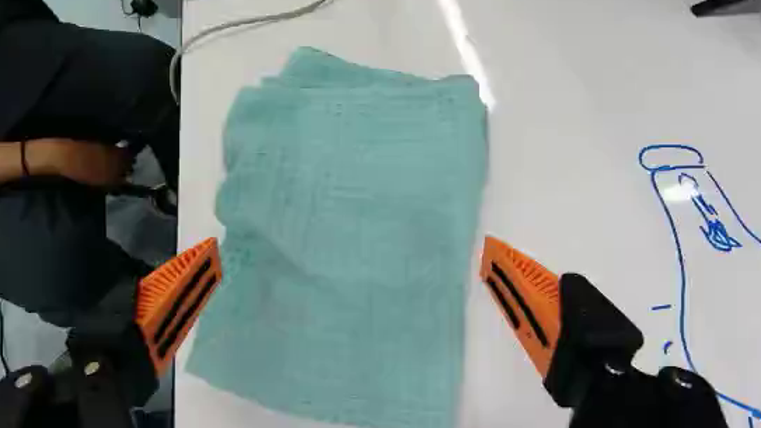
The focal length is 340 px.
**How broad is the towel? No need to be exact.**
~16cm

**how long is the towel actually, not in the image
No need to be exact.**
~24cm

**In this picture, how far from the camera is the tabletop? No need to be exact.**
~26cm

**Let me know the depth of the towel. No need to be exact.**
~21cm

